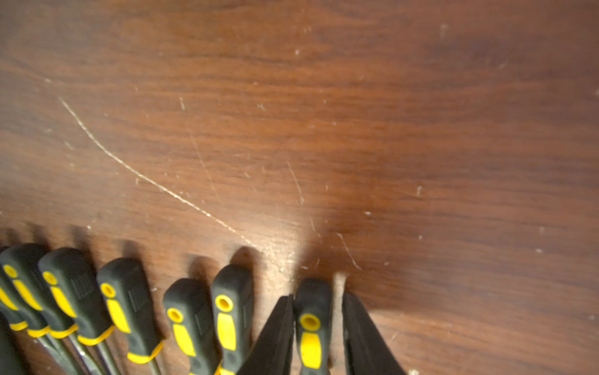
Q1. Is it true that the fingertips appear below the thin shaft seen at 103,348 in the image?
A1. No

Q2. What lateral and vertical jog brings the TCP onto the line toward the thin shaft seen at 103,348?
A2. Left 0.144m / down 0.065m

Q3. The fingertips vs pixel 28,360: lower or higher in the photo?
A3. Higher

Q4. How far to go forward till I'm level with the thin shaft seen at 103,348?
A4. 0.019m

